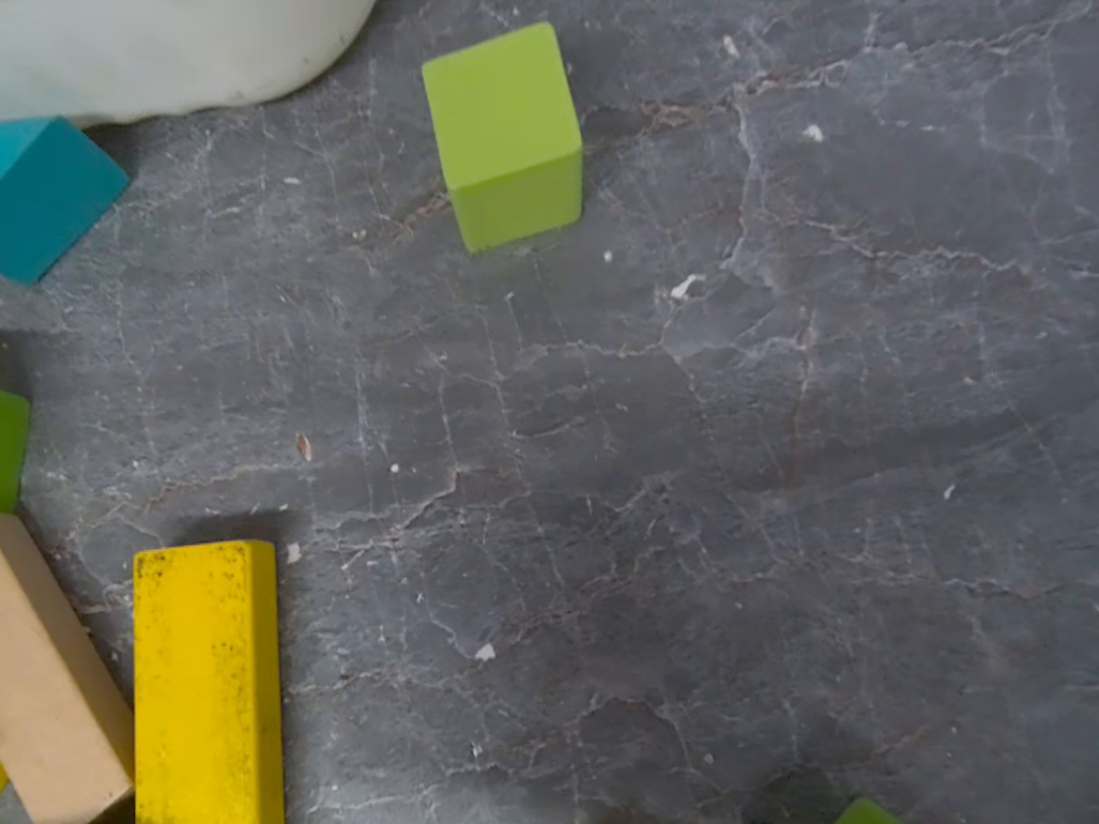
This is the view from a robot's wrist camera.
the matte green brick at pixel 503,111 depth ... 16 cm
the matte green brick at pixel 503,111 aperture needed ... 3 cm
